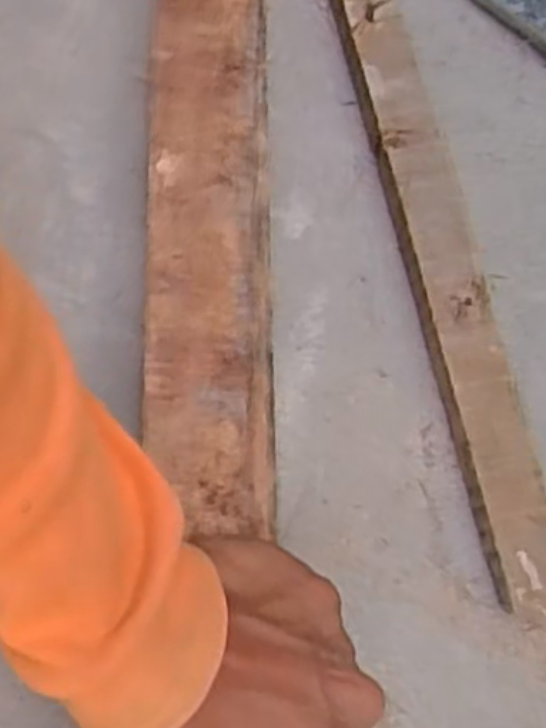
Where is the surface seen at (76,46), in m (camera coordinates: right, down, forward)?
(-0.106, -0.171, 0.469)

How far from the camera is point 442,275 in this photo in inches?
16.62

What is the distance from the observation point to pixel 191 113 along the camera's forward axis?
395 mm

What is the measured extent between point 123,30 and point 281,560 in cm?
29.8

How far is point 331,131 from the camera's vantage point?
46.5 centimetres

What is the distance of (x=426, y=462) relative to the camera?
426 millimetres

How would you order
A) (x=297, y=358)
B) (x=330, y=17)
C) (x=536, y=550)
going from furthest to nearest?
1. (x=330, y=17)
2. (x=297, y=358)
3. (x=536, y=550)

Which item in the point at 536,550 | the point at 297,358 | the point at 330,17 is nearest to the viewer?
the point at 536,550

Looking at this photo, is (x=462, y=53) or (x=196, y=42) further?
(x=462, y=53)

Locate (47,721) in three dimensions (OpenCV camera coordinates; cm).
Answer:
(-9.5, 15.0, 38.1)

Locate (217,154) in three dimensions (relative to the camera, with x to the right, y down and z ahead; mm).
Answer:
(-24, -92, 390)

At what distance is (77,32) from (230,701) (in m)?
0.35

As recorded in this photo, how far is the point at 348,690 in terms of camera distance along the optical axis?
30.8 centimetres

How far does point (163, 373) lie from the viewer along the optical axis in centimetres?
35.7

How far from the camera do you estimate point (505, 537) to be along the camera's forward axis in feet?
1.30

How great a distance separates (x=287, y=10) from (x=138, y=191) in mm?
136

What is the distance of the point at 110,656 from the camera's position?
0.25 metres

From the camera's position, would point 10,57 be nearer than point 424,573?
No

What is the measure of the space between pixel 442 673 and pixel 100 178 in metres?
0.28

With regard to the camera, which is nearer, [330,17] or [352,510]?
[352,510]

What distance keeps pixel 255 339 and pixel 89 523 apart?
0.14 meters

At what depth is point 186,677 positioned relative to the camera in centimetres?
28.4

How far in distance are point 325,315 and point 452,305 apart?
0.06m
